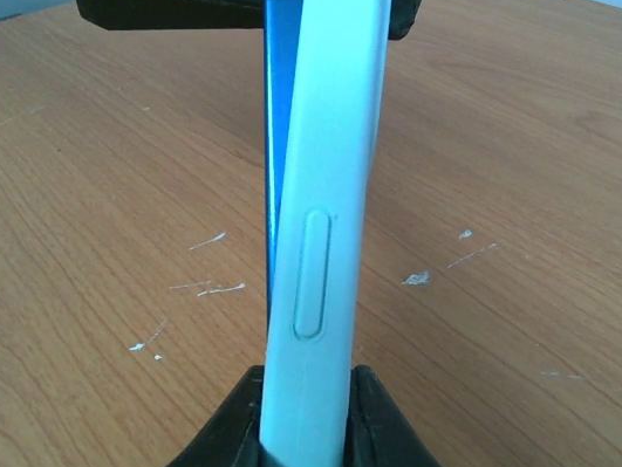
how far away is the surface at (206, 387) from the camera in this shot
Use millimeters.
Its depth is about 168 millimeters.

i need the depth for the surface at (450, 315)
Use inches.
That's 7.5 inches.

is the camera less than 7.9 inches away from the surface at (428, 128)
No.

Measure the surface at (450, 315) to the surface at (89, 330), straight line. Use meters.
About 0.148 meters, straight-line.

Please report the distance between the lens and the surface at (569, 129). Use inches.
About 11.1 inches from the camera.

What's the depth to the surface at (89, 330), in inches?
Around 7.2 inches.

